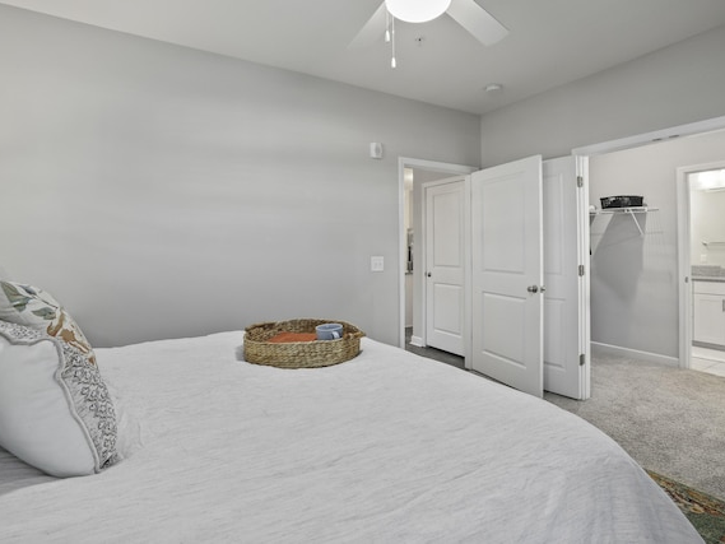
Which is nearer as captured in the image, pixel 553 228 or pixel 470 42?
pixel 470 42

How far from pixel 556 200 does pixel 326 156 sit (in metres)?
1.95

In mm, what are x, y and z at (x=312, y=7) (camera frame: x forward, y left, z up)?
(2244, 278, 1485)

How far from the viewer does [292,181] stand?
3063 millimetres

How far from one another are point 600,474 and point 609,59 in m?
3.12

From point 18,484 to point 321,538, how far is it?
59 cm

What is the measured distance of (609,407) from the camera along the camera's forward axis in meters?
3.07

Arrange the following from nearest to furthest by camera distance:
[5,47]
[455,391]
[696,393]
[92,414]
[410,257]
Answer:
[92,414] < [455,391] < [5,47] < [696,393] < [410,257]

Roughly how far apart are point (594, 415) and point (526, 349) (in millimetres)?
664

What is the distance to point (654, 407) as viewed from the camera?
3.05 meters

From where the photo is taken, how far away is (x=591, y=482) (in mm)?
843

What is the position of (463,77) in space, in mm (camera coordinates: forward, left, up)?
(3188, -801, 1553)

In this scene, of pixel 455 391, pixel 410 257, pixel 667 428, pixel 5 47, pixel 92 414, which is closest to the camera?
pixel 92 414

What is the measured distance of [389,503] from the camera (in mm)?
705

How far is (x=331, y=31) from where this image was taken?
250cm

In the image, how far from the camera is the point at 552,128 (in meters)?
3.48

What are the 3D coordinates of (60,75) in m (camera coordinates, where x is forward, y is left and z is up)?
(2.36, 1.78, 1.15)

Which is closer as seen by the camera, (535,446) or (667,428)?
(535,446)

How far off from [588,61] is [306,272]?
2612 mm

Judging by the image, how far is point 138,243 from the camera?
258 cm

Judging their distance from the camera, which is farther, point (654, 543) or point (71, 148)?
point (71, 148)

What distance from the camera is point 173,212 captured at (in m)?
2.68

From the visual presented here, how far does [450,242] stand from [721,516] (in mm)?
3284
